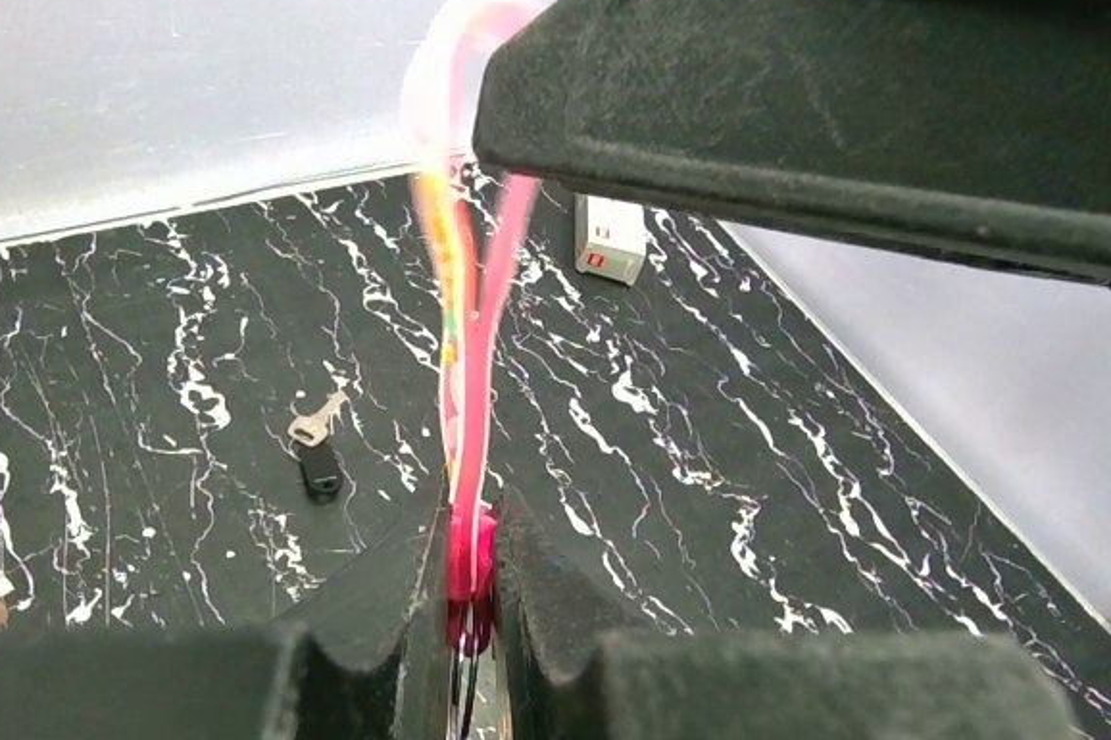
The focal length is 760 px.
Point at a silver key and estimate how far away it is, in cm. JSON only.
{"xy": [310, 429], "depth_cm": 50.6}
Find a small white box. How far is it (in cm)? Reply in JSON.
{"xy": [608, 243], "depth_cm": 65.0}
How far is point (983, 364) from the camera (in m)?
0.645
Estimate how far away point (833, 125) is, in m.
0.074
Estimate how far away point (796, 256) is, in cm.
75.5
